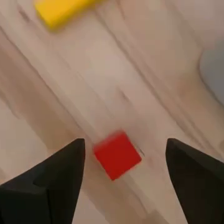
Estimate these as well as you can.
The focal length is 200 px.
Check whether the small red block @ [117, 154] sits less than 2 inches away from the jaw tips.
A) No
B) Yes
A
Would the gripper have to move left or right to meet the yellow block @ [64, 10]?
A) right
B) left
B
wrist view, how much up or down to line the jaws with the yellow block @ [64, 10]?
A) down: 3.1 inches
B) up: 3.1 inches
B
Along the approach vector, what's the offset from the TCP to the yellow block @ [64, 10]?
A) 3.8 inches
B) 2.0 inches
A
